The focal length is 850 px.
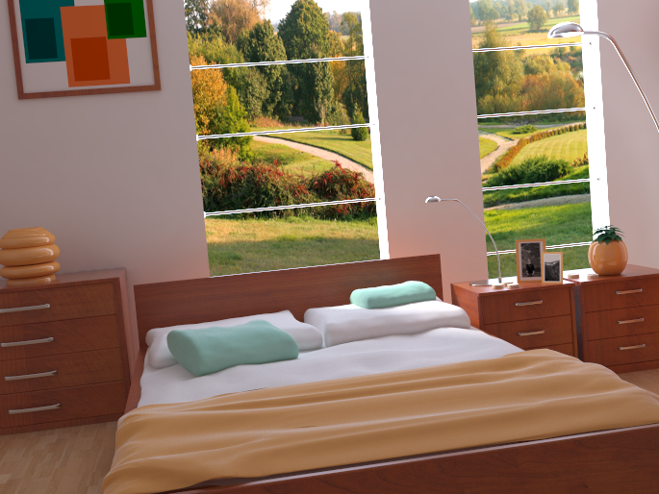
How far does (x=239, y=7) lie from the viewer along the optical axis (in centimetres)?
609

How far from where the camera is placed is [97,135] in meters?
3.97

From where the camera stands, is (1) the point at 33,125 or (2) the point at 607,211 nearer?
(1) the point at 33,125

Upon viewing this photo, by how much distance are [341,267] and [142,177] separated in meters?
1.03

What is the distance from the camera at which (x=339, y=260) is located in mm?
6351

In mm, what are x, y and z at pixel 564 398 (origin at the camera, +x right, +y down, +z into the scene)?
(640, 413, 2330)

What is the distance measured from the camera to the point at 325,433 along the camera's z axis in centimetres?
216

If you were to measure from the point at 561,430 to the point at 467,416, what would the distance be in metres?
0.24

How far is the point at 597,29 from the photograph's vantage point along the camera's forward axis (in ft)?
14.4

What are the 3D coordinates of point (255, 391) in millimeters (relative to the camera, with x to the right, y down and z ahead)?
(-227, 443, 2617)

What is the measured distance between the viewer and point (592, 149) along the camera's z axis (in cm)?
456

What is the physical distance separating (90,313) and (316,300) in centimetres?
101

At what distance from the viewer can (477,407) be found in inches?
91.6

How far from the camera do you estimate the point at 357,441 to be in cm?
212

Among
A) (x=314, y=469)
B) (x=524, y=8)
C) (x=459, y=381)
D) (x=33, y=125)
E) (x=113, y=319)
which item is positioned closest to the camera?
(x=314, y=469)

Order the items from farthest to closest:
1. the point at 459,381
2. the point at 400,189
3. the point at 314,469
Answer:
1. the point at 400,189
2. the point at 459,381
3. the point at 314,469

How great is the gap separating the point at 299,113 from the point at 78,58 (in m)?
2.48

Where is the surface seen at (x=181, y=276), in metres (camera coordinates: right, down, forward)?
(-0.71, 0.14, 4.09)

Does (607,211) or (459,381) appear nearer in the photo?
(459,381)

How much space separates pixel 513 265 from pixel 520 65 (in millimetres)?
1472

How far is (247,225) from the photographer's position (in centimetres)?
621

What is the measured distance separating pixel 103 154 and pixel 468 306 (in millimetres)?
1821

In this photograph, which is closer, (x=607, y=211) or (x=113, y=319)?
(x=113, y=319)
